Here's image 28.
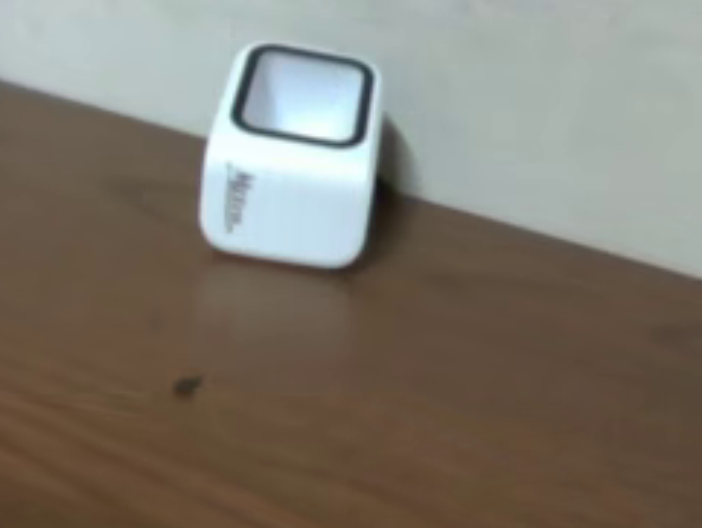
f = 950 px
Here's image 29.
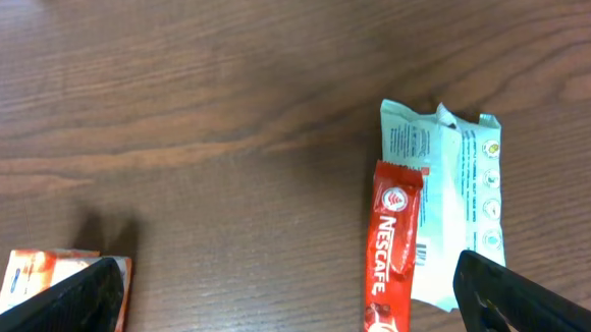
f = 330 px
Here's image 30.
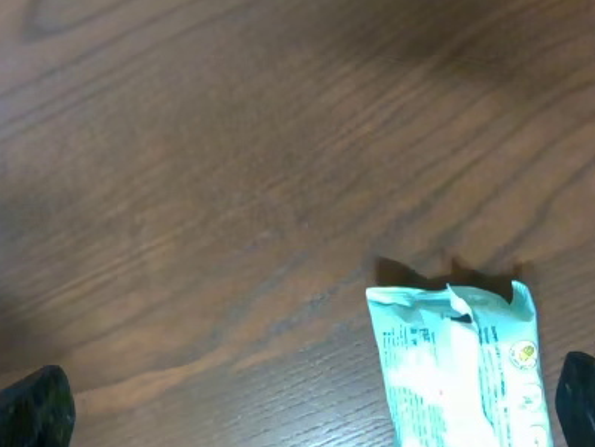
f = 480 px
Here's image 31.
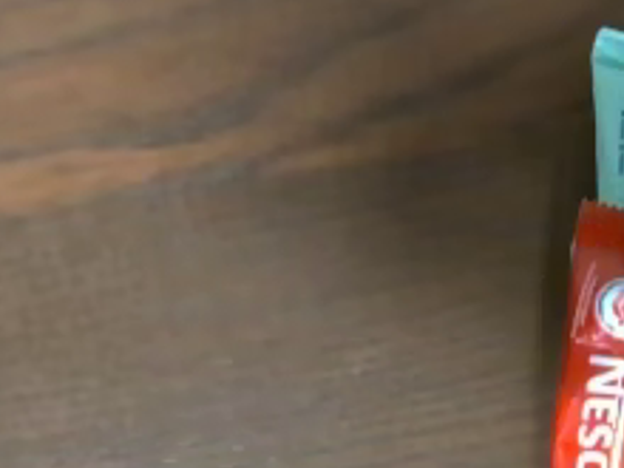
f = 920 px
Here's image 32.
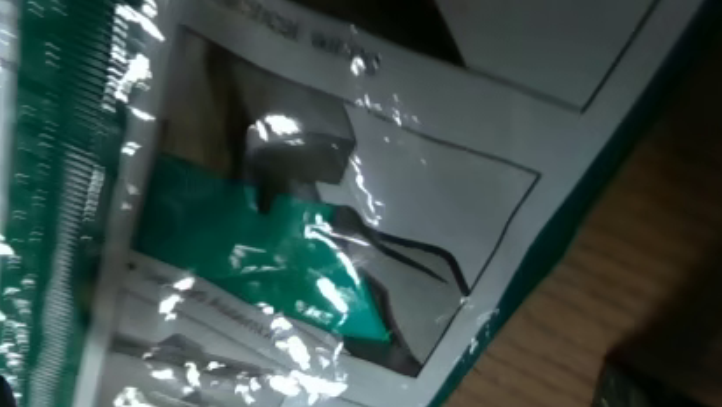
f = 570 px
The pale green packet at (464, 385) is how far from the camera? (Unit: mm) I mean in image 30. 217 mm
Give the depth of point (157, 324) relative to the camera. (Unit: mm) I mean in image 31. 248 mm
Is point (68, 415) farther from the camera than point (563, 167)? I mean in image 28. No
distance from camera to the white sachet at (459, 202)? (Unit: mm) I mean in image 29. 210 mm
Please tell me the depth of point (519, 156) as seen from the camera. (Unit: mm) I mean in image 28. 604 mm
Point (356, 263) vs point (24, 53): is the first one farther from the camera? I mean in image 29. No
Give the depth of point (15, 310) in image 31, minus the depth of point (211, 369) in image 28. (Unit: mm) -178 mm
